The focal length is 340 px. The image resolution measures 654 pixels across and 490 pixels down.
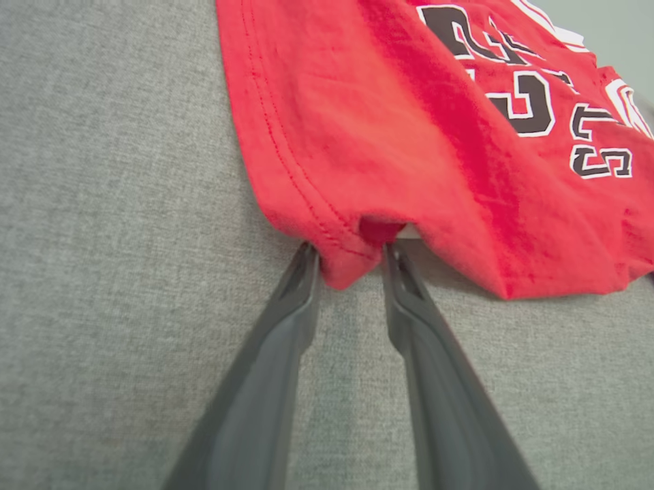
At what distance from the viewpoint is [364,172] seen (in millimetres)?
116

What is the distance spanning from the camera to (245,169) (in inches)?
4.77

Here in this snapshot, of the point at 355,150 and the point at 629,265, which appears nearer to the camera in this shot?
the point at 355,150

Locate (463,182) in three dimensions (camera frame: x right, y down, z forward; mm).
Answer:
(65, -30, 153)

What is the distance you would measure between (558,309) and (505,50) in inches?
6.91

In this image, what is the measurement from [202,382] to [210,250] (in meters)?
0.04

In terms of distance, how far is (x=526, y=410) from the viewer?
130 millimetres

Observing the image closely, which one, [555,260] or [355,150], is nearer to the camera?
[355,150]

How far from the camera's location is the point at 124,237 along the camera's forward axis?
0.326 feet

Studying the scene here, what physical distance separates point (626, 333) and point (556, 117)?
0.13 m

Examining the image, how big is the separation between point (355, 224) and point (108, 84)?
99mm

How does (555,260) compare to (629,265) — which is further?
(629,265)

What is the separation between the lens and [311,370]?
10.7 centimetres

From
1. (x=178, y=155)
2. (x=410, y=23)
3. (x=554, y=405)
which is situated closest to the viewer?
(x=178, y=155)

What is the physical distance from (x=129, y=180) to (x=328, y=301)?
0.07 m

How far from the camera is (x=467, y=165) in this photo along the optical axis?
153 mm

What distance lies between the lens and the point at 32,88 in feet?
0.34

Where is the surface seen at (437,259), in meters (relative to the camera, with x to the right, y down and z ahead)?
(0.047, 0.006, 0.138)

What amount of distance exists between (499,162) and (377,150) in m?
0.07

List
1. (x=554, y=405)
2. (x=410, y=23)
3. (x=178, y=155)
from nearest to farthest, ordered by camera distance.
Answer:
(x=178, y=155)
(x=554, y=405)
(x=410, y=23)

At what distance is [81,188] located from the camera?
0.10 m

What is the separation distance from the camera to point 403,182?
114 mm

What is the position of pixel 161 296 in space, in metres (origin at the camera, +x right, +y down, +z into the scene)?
(-0.048, 0.015, 0.098)
